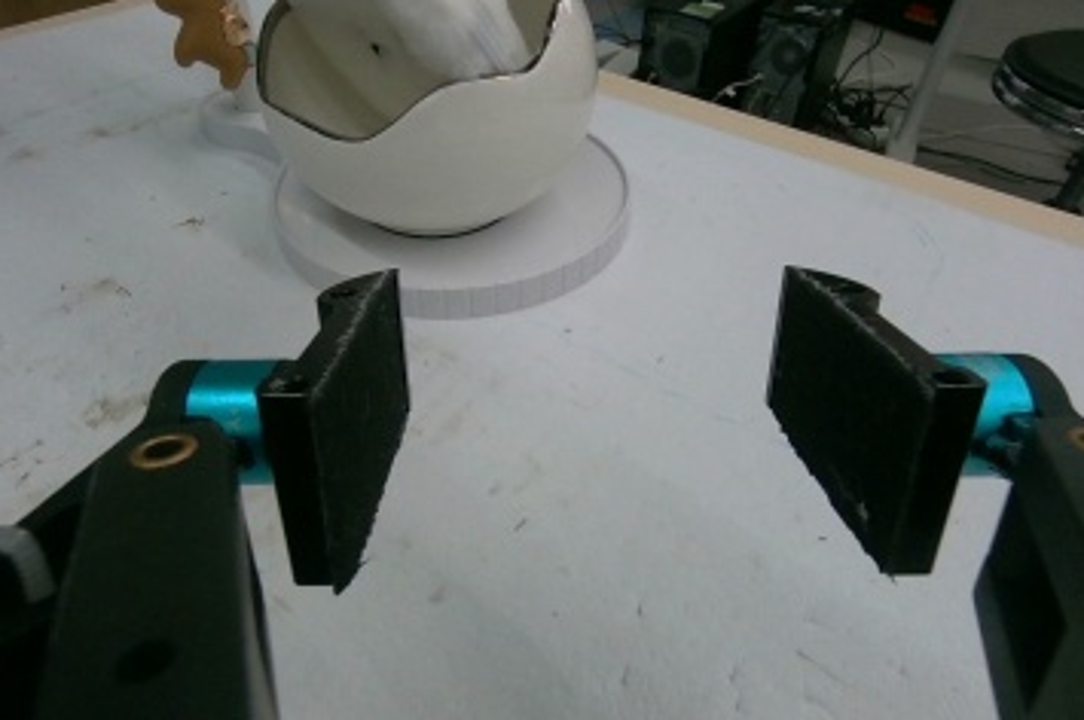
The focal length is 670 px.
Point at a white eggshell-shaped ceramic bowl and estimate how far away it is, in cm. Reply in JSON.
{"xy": [425, 157], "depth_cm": 22.6}
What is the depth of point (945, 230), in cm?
31.9
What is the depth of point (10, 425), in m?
0.222
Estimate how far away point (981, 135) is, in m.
1.805
